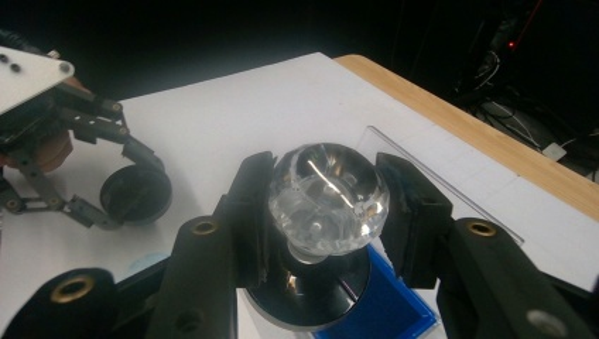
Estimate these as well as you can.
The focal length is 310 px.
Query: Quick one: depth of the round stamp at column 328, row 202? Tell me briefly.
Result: The camera is 0.08 m from the round stamp at column 328, row 202.
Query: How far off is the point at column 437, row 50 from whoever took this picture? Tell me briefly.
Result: 1.35 m, roughly.
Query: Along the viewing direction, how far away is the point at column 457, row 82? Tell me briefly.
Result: 1.54 m or so.
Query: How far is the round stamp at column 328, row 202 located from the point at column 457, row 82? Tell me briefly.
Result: Approximately 1.72 m.
